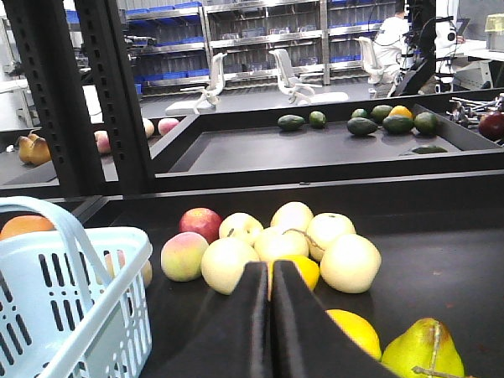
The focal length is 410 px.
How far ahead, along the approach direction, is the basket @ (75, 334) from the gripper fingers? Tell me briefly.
Around 6 in forward.

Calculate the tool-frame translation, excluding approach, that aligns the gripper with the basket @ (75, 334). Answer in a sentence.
Correction is 6 in to the left and 6 in down.

